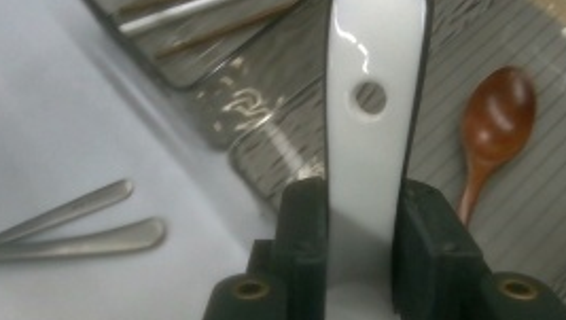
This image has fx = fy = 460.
Q: How far off is the white spoon at (376, 109) from the spot at pixel (174, 7) in cm? Round it.
A: 31
Q: Please estimate how far the spot at pixel (395, 291) lies from the spot at pixel (138, 299). (Unit: cm) Round it.
A: 22
Q: Please report the distance between the lens and the white spoon at (376, 109). (Unit: cm) Round it.
A: 7
Q: How far off is the spot at pixel (138, 299) from whoever took this picture in cm? Round it.
A: 27
Q: From the camera's point of view, is the spot at pixel (378, 242) or the spot at pixel (174, 7) farther away?
A: spot at pixel (174, 7)
